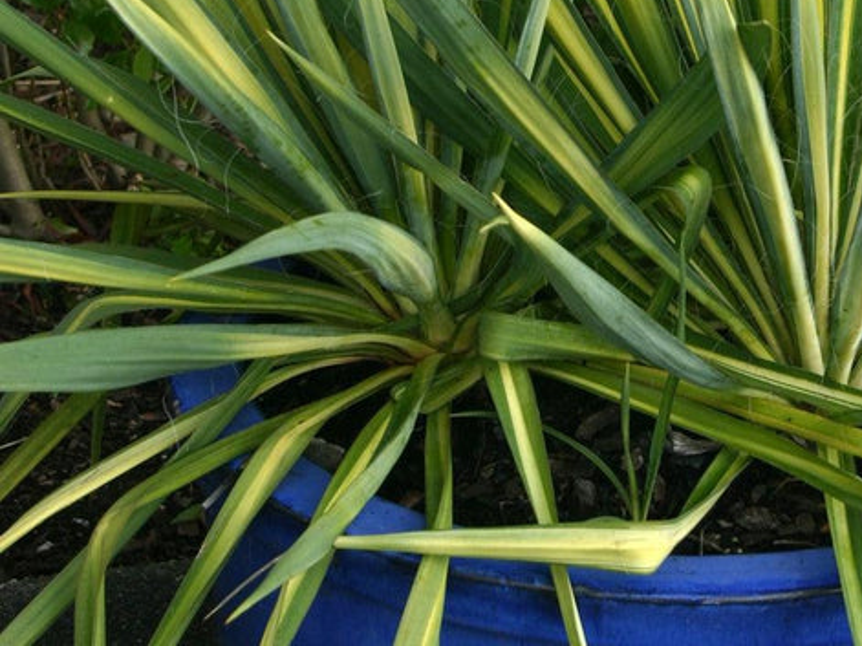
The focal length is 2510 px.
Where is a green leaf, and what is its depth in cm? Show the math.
Pixel: (341, 238)
Endpoints: (183, 273), (432, 258)
Size in pixels = sqrt((432 - 183)^2 + (273 - 258)^2) = 249 px
Real size: about 12.8 cm
Depth = focal length * real size / size in pixels = 2510 * 12.8 / 249 = 129.0 cm
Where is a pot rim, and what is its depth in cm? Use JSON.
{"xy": [729, 566], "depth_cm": 129.9}
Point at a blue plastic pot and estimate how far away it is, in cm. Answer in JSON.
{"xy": [687, 582], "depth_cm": 129.4}
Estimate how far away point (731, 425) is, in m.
1.376
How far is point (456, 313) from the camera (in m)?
1.456
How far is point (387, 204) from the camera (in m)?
1.454
